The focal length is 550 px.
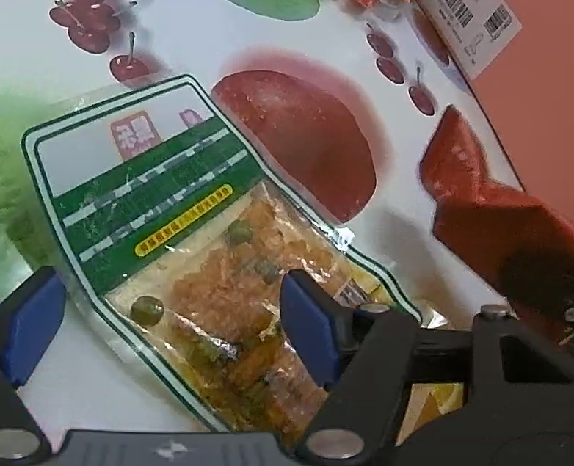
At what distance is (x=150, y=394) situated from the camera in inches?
6.31

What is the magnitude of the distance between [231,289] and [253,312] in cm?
1.0

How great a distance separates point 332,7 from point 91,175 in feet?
0.70

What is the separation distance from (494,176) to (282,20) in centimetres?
16.1

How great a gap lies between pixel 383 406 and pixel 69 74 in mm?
184

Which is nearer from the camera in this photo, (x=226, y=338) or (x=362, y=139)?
(x=226, y=338)

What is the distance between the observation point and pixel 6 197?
0.17 metres

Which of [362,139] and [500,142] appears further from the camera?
[500,142]

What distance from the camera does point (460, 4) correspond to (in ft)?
1.17

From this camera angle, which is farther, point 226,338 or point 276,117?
point 276,117

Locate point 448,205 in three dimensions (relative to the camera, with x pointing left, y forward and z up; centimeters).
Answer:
(-6.7, 22.1, 1.0)

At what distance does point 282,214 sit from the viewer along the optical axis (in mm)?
197

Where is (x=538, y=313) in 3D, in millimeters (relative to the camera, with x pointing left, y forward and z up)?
(-105, 210, -36)

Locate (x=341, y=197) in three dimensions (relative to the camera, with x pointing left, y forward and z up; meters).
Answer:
(-0.025, 0.248, 0.015)

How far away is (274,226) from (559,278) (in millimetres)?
117

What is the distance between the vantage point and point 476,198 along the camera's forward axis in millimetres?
214

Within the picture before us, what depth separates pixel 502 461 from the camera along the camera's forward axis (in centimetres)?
6.1

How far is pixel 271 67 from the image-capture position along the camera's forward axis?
0.872 feet

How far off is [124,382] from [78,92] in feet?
0.38

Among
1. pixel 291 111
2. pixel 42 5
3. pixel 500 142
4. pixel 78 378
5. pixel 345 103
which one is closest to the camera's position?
pixel 78 378

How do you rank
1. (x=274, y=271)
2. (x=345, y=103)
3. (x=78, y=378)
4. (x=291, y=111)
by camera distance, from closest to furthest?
(x=78, y=378) < (x=274, y=271) < (x=291, y=111) < (x=345, y=103)

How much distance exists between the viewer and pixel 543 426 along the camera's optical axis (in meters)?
0.07

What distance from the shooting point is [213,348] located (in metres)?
0.17
